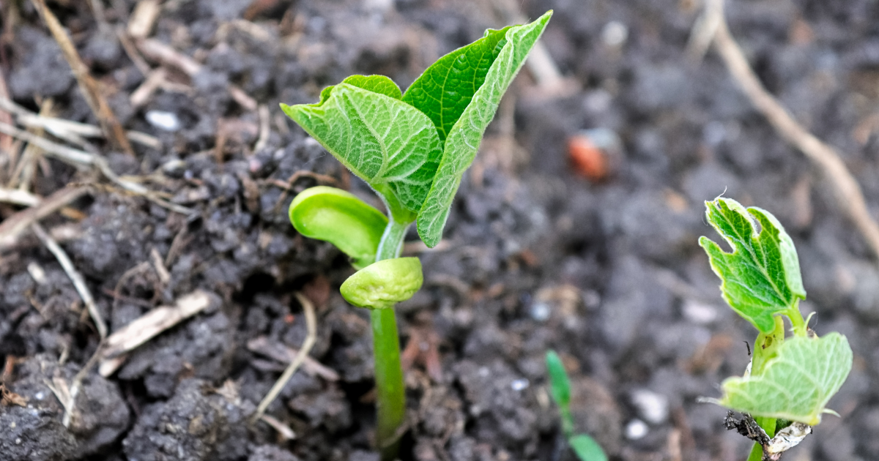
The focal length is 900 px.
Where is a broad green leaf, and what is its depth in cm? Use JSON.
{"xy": [474, 126], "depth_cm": 14.4}
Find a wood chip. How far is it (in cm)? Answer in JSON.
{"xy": [149, 328], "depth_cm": 19.5}
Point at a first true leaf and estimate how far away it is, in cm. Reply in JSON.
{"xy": [374, 135], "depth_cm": 14.8}
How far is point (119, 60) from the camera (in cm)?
23.7
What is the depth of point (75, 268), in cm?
20.1
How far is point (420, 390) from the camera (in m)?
0.21
